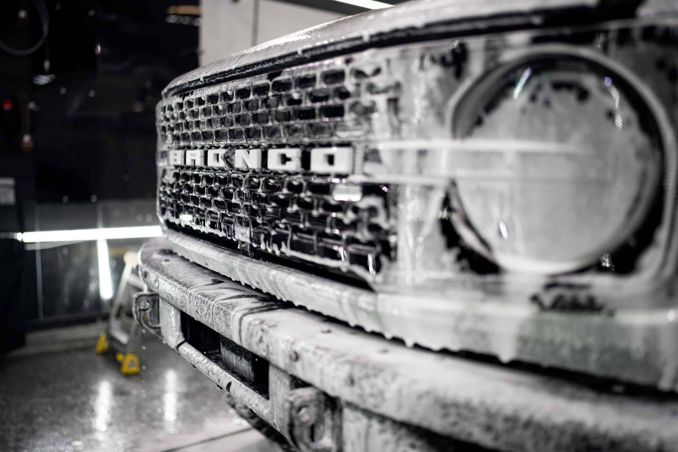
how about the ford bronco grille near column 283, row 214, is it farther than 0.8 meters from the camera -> Yes
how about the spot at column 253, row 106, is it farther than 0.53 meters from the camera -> Yes
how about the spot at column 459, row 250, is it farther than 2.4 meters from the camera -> No
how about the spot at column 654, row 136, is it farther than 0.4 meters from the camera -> Yes
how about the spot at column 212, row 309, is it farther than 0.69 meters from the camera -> Yes
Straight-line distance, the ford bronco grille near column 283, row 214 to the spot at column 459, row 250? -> 0.35 meters
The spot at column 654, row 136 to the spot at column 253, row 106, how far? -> 0.66 meters
